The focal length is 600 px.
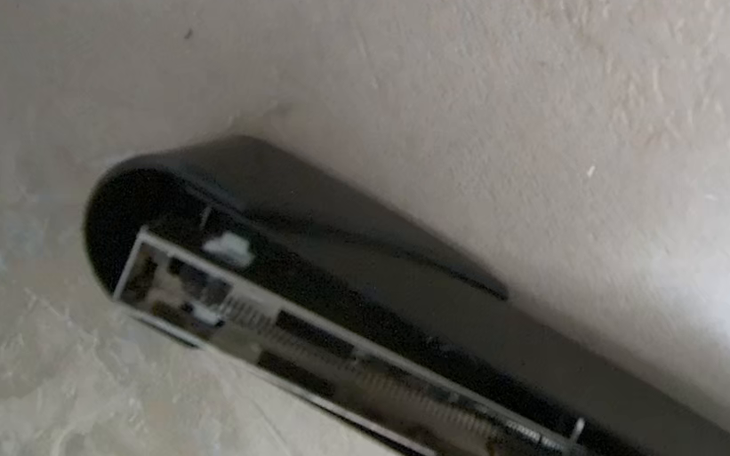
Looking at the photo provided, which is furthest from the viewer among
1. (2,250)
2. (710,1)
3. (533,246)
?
(2,250)

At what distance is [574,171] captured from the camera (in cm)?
10.3

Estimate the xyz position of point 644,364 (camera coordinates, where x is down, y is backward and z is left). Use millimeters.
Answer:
(25, -111, -54)

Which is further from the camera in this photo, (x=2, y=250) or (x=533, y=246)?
(x=2, y=250)

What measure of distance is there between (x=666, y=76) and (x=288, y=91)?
0.226 ft

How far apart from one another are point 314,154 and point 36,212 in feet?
0.204

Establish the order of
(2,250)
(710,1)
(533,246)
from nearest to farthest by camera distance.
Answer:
(710,1), (533,246), (2,250)

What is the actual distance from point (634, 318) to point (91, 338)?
11.5 centimetres

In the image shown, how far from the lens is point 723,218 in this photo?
0.096 meters

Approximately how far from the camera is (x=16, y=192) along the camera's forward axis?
0.144 m

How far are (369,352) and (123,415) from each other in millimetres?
83

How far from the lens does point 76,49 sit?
0.420 ft

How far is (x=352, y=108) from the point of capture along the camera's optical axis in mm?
113

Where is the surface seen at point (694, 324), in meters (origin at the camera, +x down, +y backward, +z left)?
(0.017, -0.105, -0.062)

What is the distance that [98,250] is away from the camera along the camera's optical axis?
109 mm

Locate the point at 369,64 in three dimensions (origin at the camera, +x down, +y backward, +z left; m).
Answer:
(-0.028, -0.109, -0.001)

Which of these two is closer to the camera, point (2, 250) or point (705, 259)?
point (705, 259)

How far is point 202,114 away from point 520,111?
0.200ft

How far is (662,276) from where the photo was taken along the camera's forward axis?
0.104 m

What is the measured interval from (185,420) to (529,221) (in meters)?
0.089

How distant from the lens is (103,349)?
152 millimetres

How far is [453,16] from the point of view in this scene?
0.331 ft
